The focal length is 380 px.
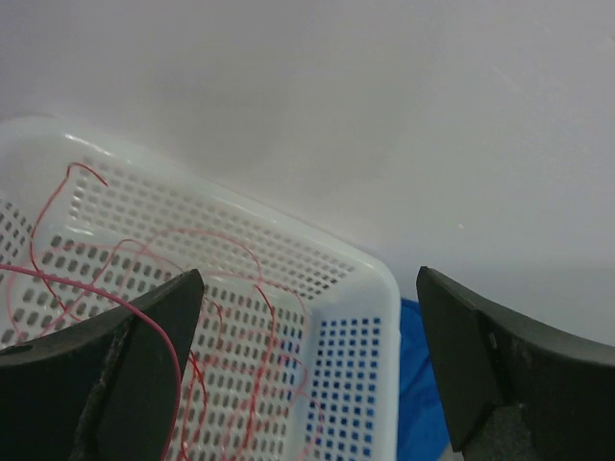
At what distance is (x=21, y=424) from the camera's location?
2.38 inches

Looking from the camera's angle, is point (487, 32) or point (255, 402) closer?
point (487, 32)

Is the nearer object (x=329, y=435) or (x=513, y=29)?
(x=513, y=29)

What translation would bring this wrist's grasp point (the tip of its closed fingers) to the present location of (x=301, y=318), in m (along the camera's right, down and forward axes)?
(-0.011, 0.078, 0.270)

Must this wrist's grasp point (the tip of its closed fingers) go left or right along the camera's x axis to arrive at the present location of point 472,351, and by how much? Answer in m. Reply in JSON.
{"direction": "right", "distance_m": 0.044}

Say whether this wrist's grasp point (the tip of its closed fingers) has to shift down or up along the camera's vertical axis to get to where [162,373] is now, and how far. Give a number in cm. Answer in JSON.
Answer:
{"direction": "down", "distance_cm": 2.4}

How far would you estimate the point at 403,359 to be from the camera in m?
0.46

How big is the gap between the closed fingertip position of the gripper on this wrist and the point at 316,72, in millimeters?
107

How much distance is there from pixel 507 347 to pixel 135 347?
8.9 cm

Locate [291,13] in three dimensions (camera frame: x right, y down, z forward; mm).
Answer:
(-9, -95, 162)

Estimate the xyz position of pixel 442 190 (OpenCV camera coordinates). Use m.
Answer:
(0.093, -0.029, 0.269)

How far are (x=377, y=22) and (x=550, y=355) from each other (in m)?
0.15

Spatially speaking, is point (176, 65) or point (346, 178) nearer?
point (176, 65)

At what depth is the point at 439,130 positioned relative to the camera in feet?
0.70

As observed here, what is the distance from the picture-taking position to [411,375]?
45.7 centimetres

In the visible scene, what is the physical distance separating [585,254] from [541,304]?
15.7 cm

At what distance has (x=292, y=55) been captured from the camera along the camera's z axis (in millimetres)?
181

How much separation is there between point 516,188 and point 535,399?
0.712 feet

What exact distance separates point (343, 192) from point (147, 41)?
161 mm

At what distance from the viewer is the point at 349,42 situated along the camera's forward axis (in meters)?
0.17

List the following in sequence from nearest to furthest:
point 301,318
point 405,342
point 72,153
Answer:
1. point 72,153
2. point 301,318
3. point 405,342

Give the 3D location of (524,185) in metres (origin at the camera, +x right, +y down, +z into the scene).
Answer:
(0.142, -0.031, 0.251)

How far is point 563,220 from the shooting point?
0.28 metres

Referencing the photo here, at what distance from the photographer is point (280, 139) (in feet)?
0.79

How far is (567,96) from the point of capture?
0.18 meters

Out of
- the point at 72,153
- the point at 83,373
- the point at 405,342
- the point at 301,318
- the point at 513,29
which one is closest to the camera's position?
the point at 83,373

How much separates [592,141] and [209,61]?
213mm
